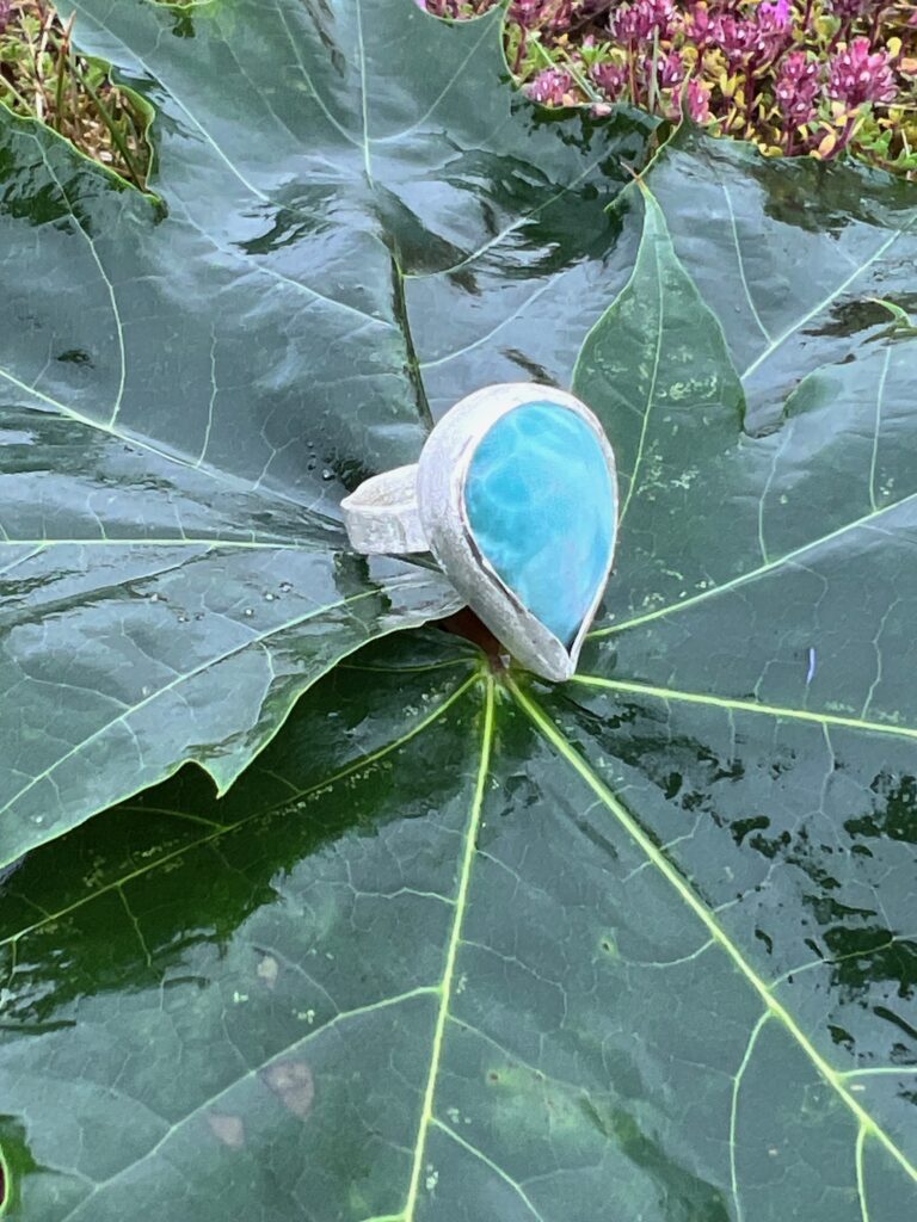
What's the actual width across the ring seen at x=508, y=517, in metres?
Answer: 0.022
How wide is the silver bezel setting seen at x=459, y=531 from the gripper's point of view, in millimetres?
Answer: 16
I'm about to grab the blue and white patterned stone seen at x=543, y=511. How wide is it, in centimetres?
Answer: 1.2
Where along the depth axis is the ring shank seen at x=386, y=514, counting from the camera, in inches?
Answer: 6.4
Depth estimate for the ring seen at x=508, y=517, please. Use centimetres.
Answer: 14.9
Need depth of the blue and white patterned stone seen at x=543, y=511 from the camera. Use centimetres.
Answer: 15.1
